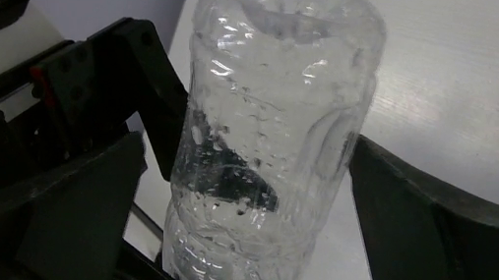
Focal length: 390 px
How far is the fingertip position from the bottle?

0.029 m

